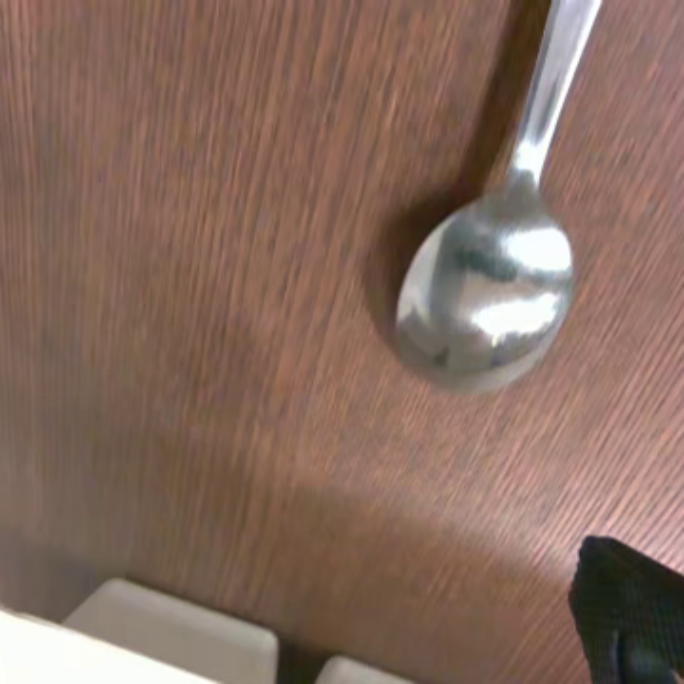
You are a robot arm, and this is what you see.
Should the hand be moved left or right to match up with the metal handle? right
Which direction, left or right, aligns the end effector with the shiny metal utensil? right
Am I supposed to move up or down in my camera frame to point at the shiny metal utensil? up
